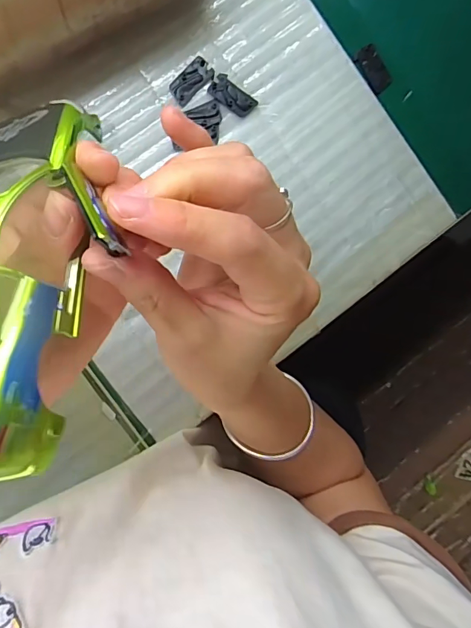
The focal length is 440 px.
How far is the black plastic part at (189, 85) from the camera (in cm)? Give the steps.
Edges: (208, 64), (173, 99)
True span ≈ 3.4 cm
Span in the image = √((208 - 173)² + (99 - 64)²) = 49 px
Distance = focal length × true span / span in the image = 440 × 3.4 / 49 = 30.5 cm
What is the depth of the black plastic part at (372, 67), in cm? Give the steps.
Edges: (360, 48), (386, 90)
True span ≈ 3.6 cm
Span in the image = √((386 - 360)² + (90 - 48)²) = 49 px
Distance = focal length × true span / span in the image = 440 × 3.6 / 49 = 32.3 cm
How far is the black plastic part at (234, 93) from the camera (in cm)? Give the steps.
Edges: (211, 80), (251, 113)
True span ≈ 3.6 cm
Span in the image = √((251 - 211)² + (113 - 80)²) = 52 px
Distance = focal length × true span / span in the image = 440 × 3.6 / 52 = 30.5 cm
